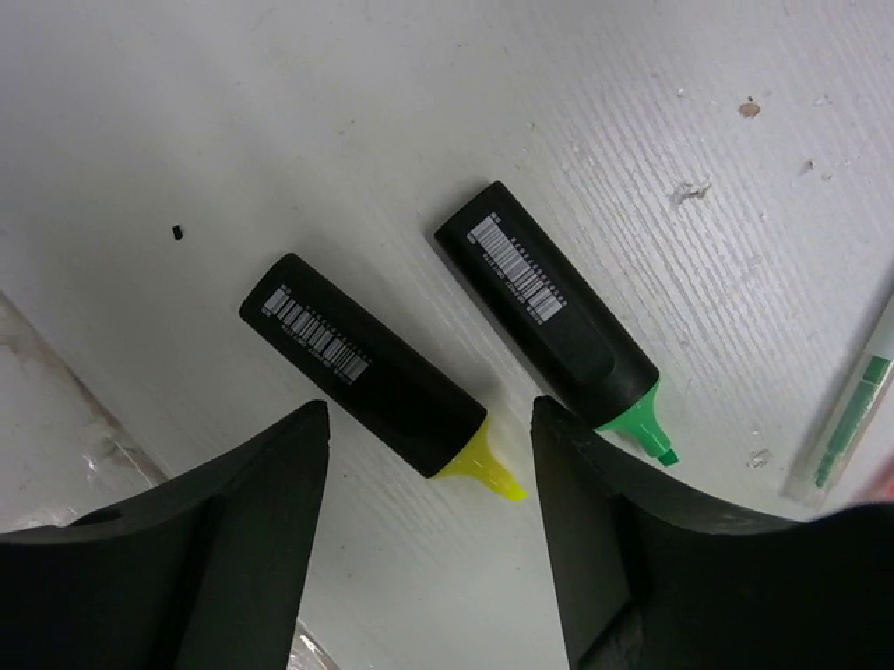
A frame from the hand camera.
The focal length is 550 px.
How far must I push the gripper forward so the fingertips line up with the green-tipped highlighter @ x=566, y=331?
Approx. 1.8 centimeters
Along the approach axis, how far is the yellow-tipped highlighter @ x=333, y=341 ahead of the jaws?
Approx. 1.6 centimeters
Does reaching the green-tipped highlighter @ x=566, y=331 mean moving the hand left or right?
Right
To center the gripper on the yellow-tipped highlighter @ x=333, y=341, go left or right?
Left
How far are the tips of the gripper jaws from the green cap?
Approx. 6.1 centimeters
